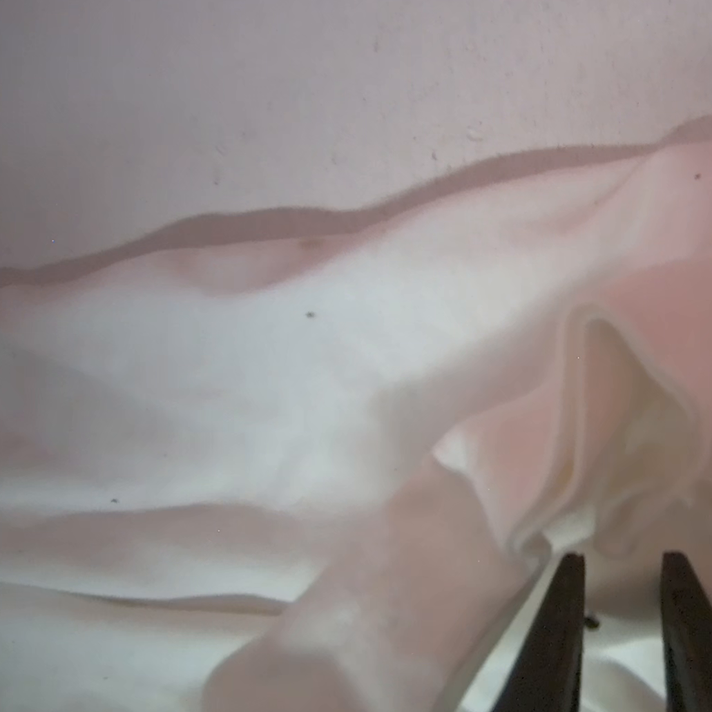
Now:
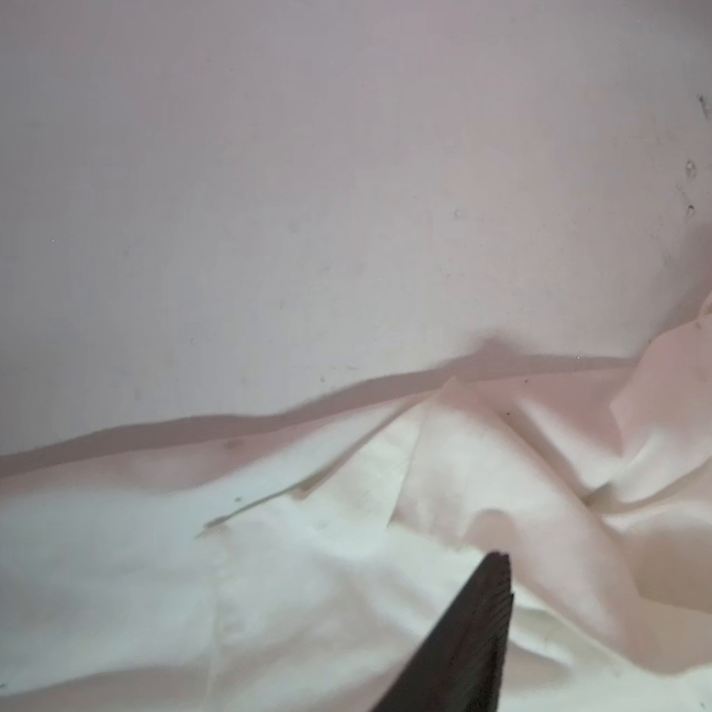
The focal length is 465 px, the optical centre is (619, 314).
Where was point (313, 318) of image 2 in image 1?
[412, 57]
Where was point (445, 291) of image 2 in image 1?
[615, 3]
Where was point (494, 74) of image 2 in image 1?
out of view
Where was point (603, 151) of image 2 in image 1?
out of view
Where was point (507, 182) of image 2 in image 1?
out of view
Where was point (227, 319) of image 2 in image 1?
[298, 63]
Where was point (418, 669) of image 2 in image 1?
on the gripper
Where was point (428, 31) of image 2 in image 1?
out of view
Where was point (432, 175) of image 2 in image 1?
out of view
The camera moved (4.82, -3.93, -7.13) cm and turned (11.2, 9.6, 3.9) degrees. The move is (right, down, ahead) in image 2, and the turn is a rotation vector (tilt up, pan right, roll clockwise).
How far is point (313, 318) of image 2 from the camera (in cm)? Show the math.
Match in image 1: (412, 57)
Lens distortion: small, but non-square pixels can throw off triangulation
Depth by eye ≈ 20.2 cm
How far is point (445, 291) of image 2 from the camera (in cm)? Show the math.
Match in image 1: (615, 3)
Lens distortion: small, but non-square pixels can throw off triangulation
Depth by eye ≈ 19.7 cm
